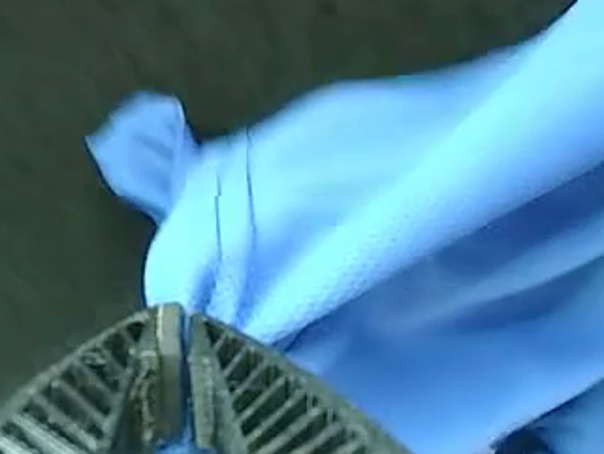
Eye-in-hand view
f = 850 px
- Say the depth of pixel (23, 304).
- 318 mm
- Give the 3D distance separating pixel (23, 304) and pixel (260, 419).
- 230 mm
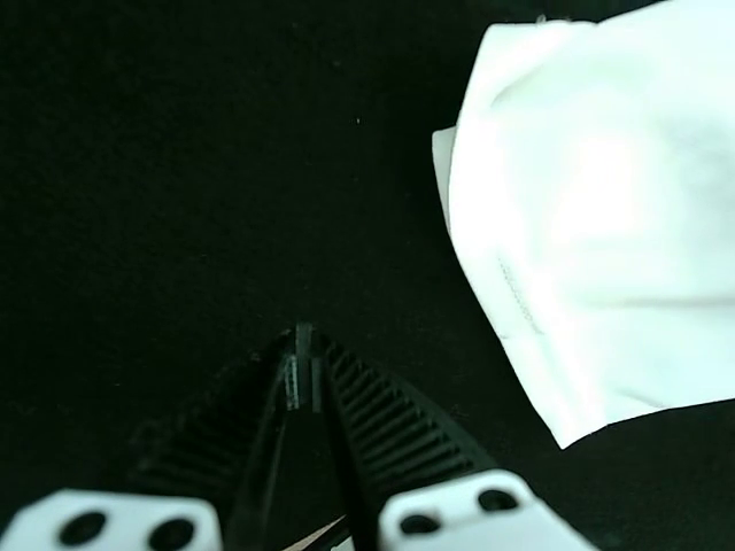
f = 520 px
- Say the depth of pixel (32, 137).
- 159 mm
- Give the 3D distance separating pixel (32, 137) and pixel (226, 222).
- 62 mm
